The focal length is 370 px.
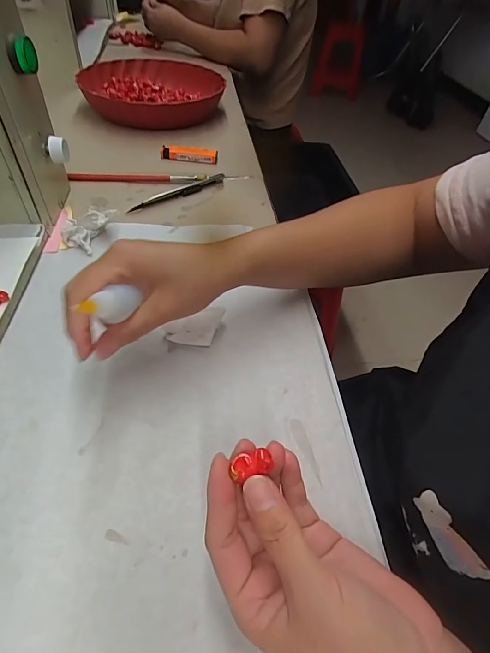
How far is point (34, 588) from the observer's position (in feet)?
0.623

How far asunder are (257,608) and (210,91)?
812 mm

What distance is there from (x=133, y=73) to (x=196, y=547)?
0.769 meters

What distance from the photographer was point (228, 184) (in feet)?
1.620

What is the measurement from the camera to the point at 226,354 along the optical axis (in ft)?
0.969

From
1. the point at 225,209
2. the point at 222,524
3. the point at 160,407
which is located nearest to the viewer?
the point at 222,524

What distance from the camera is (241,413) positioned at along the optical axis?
0.871 ft

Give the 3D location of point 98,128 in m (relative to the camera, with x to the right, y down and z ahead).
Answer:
(-0.237, -0.320, 0.593)

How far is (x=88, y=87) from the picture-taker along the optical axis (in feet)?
2.066

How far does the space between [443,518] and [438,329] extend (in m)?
1.144

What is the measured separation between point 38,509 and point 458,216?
1.143ft

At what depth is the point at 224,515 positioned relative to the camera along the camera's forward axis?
173 mm

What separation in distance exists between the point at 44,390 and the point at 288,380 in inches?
7.15

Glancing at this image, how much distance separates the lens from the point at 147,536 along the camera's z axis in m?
0.210

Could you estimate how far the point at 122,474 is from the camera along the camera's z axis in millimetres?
230

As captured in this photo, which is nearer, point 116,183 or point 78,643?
point 78,643

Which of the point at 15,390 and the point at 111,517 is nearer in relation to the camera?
the point at 111,517

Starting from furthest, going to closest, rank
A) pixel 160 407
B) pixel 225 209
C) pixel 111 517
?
1. pixel 225 209
2. pixel 160 407
3. pixel 111 517

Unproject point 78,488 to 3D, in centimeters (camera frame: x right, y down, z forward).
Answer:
(-10.2, 9.9, 22.4)

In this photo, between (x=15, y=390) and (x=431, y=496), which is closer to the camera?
(x=431, y=496)

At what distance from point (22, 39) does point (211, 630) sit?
17.63 inches

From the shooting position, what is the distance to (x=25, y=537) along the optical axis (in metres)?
0.204

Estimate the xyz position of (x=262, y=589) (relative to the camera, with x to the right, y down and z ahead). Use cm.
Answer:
(0.8, 12.0, 16.8)
